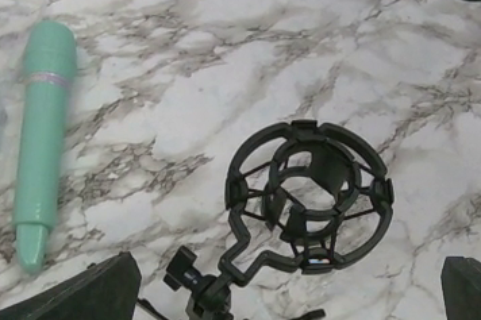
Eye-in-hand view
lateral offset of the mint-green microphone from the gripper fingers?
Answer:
Approximately 8.9 inches left.
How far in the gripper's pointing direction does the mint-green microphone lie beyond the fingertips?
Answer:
Looks like 9.9 inches.
